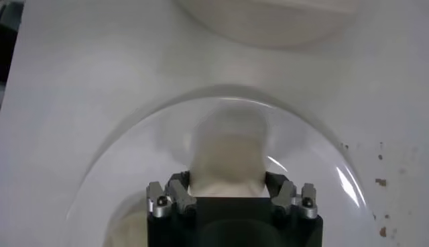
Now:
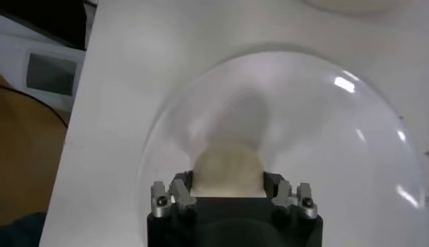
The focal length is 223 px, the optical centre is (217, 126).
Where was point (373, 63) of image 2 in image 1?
[310, 94]
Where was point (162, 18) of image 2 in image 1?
[85, 72]
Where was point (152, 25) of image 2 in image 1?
[74, 81]
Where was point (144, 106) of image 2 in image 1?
[70, 170]
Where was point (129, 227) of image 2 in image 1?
out of view
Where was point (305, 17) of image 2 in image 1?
[237, 55]
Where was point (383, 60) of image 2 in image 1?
[319, 90]
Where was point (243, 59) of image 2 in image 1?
[171, 109]
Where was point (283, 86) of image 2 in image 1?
[219, 130]
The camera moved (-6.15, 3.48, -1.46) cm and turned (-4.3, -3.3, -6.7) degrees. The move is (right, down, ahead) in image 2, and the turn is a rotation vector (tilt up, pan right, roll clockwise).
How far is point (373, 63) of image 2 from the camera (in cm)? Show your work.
Same point in image 1: (310, 94)
Lens distortion: small
Corrected for the turn = (310, 94) rotated by (4.3, 3.3, 6.7) degrees = (331, 88)
Disparity in x = 331 - 373 = -42 px
Pixels from centre = 331 - 217 = 114 px
Depth = (focal length × move right - pixels from centre × move ahead) / disparity = (223 × (-6.15) - 114 × (-1.46)) / (-42) = (-1371.45 - (-166.44)) / (-42) = -1205.01 / (-42) = 28.7 cm
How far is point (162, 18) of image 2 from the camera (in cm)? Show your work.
Same point in image 1: (85, 72)
Lens distortion: small
Corrected for the turn = (85, 72) rotated by (4.3, 3.3, 6.7) degrees = (107, 42)
Disparity in x = 107 - 162 = -55 px
Pixels from centre = 107 - 217 = -110 px
Depth = (focal length × move right - pixels from centre × move ahead) / disparity = (223 × (-6.15) - (-110) × (-1.46)) / (-55) = (-1371.45 - 160.6) / (-55) = -1532.05 / (-55) = 27.9 cm
